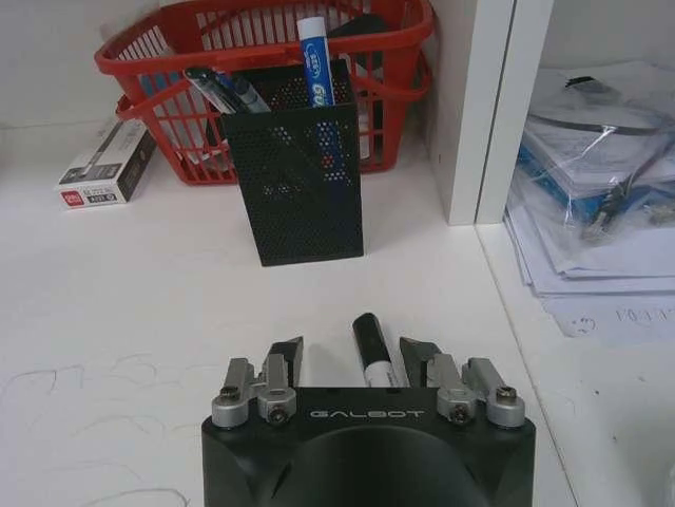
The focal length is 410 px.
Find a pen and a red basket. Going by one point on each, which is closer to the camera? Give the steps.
Pen: pixel (378, 372), depth: about 20.7 cm
Red basket: pixel (228, 36), depth: about 42.3 cm
Comparison: 20.7 < 42.3
Answer: pen
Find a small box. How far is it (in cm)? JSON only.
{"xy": [103, 174], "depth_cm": 36.0}
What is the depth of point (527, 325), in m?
0.234
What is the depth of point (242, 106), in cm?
21.1
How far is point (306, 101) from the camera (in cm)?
27.9
